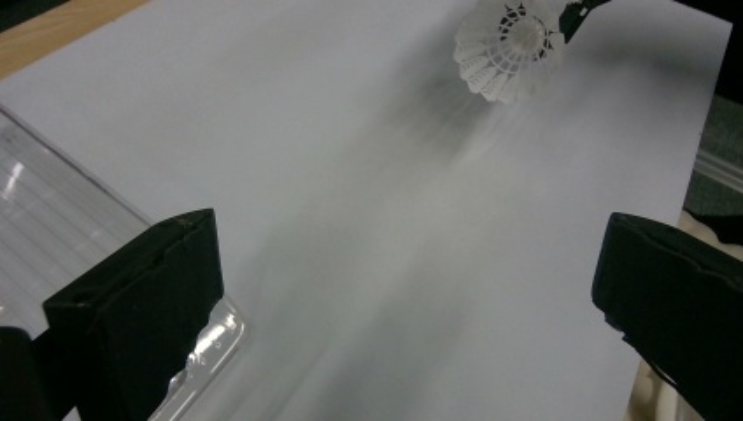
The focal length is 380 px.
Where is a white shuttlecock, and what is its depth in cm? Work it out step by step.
Pixel: (509, 39)
Endpoints: (454, 51), (561, 51)
Size in pixels = 561 - 454 = 107 px
True size ≈ 7.1 cm
Depth = focal length × true size / size in pixels = 380 × 7.1 / 107 = 25.2 cm
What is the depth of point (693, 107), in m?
0.34
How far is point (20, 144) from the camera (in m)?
0.27
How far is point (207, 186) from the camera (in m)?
0.27
